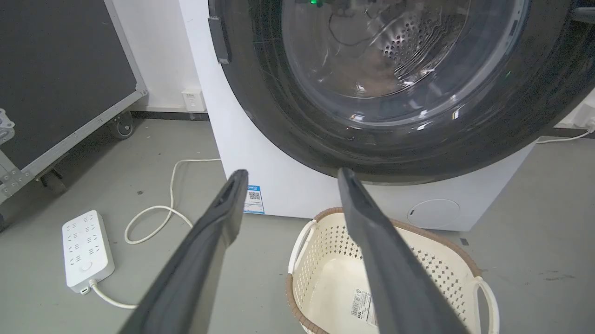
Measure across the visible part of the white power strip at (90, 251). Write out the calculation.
True size ~ 11.3 cm
Edge pixels: (64, 258), (108, 247)
Size in the image = sqrt((108 - 64)**2 + (258 - 247)**2) = 45 px
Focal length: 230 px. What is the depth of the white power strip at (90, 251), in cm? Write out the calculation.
Depth = focal length * true size / size in the image = 230 * 11.3 / 45 = 57.8 cm
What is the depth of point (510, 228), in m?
0.59
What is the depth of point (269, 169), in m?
0.51
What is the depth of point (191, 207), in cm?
69.8
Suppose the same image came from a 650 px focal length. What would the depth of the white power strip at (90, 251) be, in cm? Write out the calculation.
Depth = focal length * true size / size in the image = 650 * 11.3 / 45 = 163.2 cm
